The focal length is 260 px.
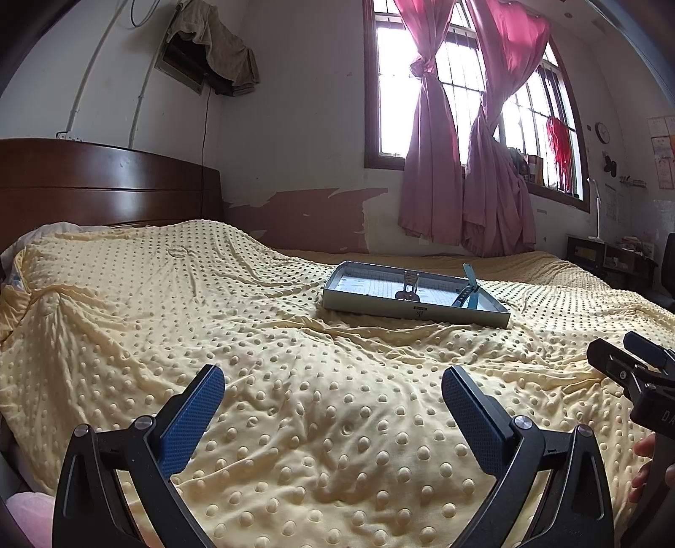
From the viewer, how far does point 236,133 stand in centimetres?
128.5

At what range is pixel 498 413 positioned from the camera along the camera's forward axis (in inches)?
2.62

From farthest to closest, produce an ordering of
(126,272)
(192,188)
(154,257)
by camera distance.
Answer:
(192,188), (154,257), (126,272)

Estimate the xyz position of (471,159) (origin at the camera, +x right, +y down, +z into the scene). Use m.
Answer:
(0.785, -0.771, 1.187)

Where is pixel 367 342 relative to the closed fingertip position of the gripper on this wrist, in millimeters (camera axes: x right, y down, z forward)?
(48, 32, 225)

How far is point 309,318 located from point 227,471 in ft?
0.850

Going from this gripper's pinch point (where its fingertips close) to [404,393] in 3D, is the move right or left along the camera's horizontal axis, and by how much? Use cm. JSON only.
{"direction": "right", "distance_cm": 6.4}

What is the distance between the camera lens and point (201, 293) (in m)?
0.448

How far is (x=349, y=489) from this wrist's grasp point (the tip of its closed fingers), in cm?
9.8

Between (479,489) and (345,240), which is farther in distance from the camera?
(345,240)

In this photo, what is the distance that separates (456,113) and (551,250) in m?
1.081

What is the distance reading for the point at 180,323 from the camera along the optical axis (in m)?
0.330

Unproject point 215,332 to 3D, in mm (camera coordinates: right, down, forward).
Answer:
(-157, 51, 319)

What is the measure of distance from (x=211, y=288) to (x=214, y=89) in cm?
145.7

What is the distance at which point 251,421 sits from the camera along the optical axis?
19.4 centimetres

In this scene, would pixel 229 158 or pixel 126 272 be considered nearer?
pixel 126 272

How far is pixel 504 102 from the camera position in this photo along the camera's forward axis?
1010 mm

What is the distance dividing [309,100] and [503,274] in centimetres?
142.4

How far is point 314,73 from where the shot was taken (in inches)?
45.50

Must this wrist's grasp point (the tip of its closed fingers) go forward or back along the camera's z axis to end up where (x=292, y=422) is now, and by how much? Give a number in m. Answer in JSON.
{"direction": "forward", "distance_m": 0.061}

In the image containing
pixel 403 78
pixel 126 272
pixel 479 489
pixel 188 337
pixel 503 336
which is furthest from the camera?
pixel 403 78

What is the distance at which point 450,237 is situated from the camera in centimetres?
129.0

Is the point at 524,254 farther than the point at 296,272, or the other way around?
the point at 524,254

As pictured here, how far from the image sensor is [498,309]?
0.449 meters

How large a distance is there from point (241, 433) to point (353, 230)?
1322mm

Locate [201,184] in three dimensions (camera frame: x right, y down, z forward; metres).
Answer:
(-0.678, -0.564, 1.134)

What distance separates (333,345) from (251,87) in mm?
1681
